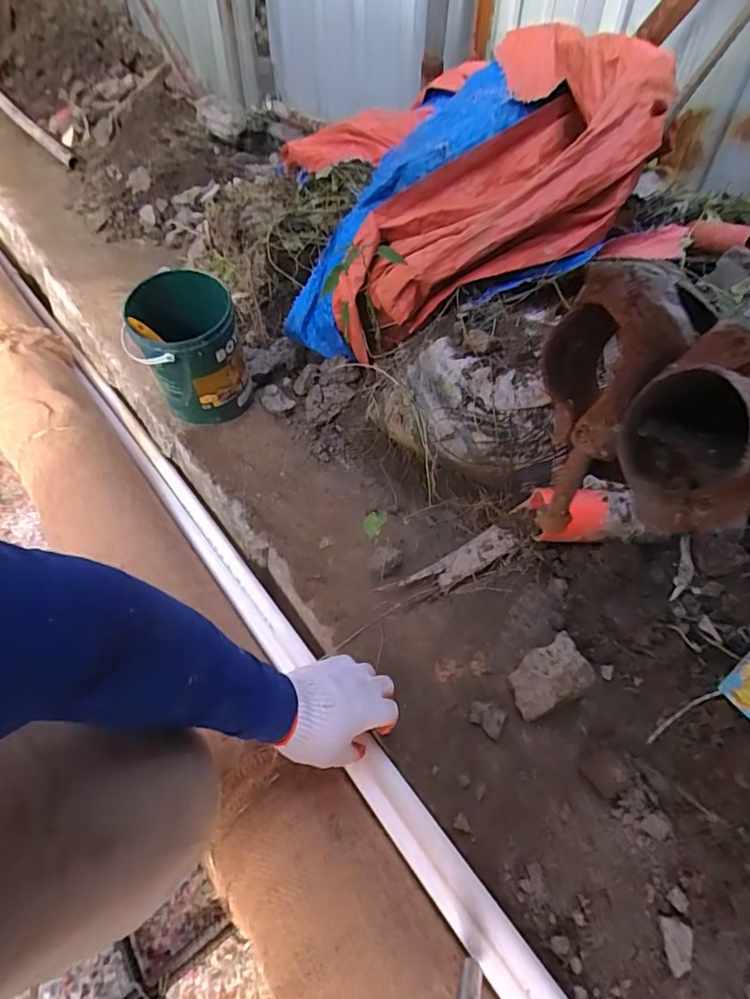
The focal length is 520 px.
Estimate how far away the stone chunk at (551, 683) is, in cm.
63.8
